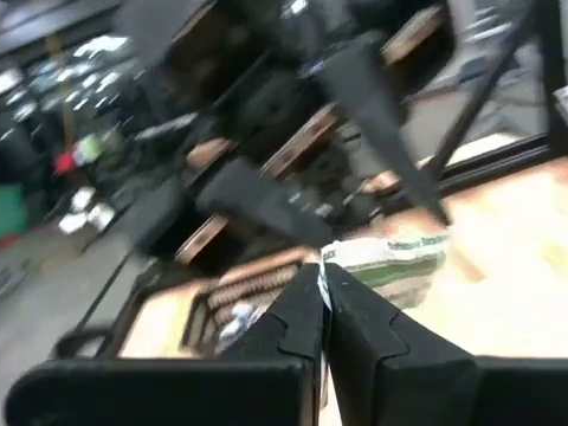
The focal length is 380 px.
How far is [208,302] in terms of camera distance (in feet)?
1.668

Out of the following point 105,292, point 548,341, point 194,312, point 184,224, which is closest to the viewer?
point 184,224

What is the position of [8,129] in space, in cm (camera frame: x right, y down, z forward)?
(-288.6, -87.5, 402.2)

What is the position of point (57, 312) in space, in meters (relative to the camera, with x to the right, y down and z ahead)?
(-1.704, 0.753, 2.873)

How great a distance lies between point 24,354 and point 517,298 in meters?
2.965

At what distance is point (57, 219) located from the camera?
413.9cm

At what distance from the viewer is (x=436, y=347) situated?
0.060 m

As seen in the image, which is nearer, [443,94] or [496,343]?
[496,343]

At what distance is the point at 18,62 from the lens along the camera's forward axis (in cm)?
383.5

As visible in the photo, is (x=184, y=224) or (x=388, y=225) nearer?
(x=184, y=224)

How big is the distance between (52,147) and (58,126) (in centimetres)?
24.7

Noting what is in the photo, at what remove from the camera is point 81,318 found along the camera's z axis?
265.8 centimetres

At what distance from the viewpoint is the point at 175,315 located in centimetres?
58.0

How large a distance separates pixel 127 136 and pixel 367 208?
4.125 m

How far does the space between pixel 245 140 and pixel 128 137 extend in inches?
174.50

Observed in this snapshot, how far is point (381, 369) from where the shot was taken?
0.188 ft

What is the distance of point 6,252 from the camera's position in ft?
13.438

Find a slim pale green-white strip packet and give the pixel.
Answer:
(394, 263)
